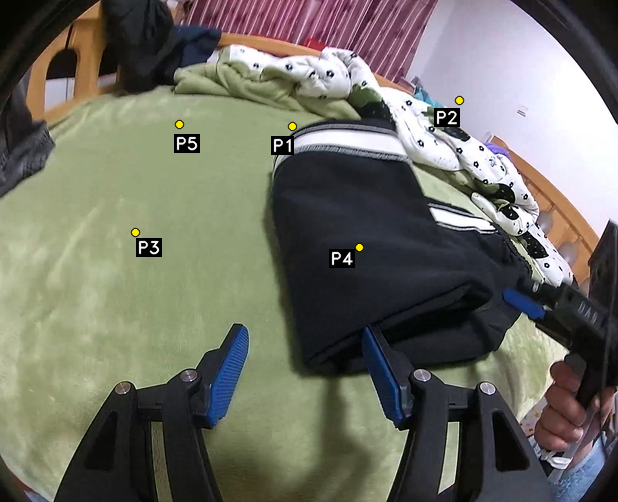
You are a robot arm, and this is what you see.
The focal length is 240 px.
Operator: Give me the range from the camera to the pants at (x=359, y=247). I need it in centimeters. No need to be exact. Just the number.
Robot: 15
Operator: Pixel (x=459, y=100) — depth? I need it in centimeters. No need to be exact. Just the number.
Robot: 133
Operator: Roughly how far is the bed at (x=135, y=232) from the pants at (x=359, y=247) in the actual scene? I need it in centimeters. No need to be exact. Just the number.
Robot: 17
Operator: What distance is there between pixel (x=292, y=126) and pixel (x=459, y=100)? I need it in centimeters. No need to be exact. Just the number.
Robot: 195
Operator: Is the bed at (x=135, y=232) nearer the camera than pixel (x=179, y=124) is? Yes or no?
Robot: yes
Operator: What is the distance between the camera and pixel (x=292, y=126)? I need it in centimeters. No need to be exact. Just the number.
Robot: 49
